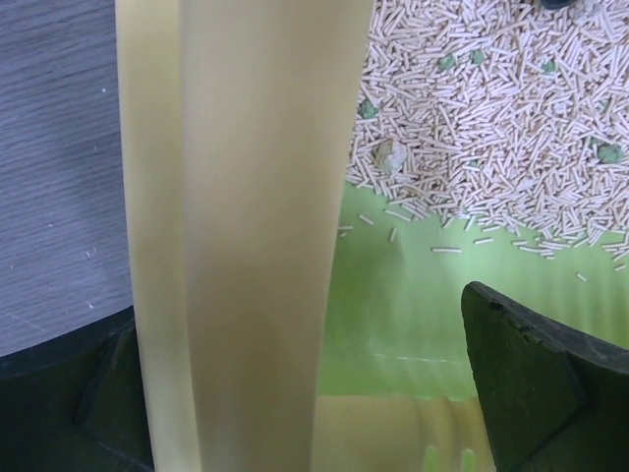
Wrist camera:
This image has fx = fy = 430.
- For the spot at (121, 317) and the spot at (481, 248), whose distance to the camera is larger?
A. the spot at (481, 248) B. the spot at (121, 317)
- A
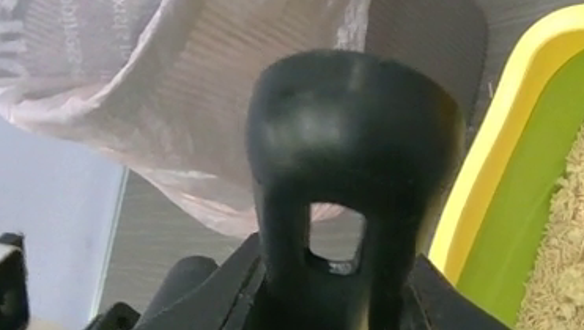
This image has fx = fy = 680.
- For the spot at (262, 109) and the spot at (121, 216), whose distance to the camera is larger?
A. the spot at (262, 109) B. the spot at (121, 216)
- B
